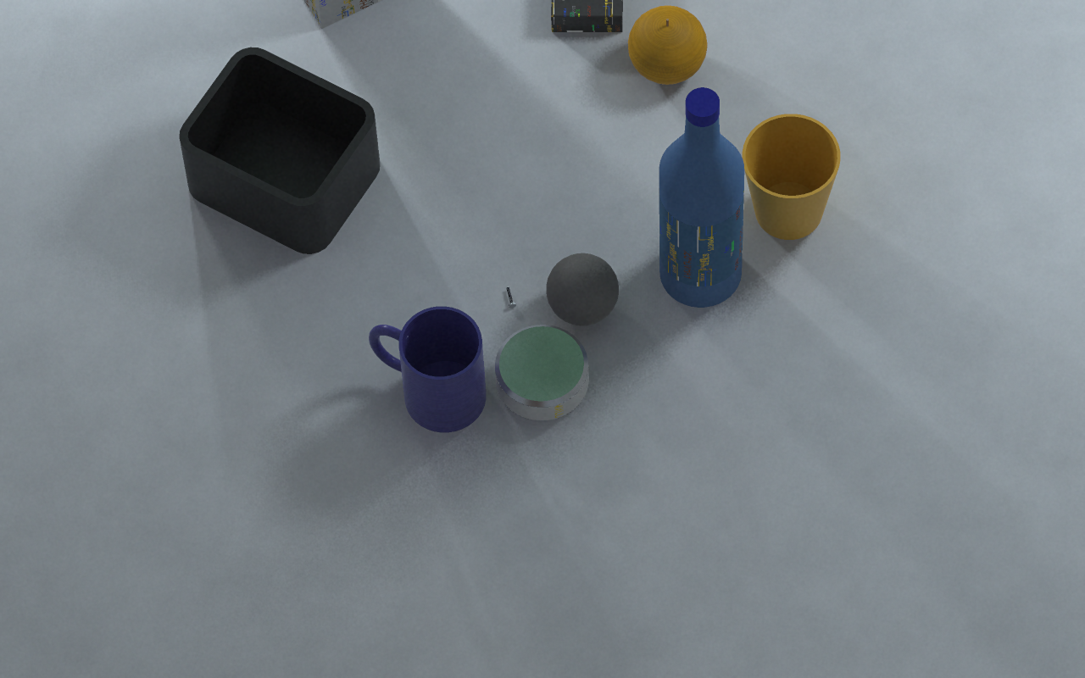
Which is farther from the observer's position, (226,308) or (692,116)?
(226,308)

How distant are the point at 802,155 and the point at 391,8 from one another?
0.436 m

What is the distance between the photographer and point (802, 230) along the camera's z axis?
427.7cm

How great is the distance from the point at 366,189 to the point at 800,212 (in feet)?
1.352

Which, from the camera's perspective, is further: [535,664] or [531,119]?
[531,119]

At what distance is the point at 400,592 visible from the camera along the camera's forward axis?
413.2cm

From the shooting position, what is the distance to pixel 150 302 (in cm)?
428.0

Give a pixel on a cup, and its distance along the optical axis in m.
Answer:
(790,173), 4.309 m

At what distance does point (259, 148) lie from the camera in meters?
4.352

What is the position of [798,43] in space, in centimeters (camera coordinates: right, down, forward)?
(24.3, -28.0, 439.6)

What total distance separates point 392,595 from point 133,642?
0.234 meters

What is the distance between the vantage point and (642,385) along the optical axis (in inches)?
166.38

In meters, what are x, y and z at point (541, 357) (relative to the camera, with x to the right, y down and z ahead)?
(-0.001, 0.017, 4.203)

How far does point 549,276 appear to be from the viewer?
4229mm

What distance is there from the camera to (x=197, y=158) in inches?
167.35

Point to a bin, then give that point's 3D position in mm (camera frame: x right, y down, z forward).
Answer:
(280, 150), at (-246, -177, 4350)

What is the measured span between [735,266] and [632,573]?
0.305m

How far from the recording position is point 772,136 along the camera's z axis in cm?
425.9
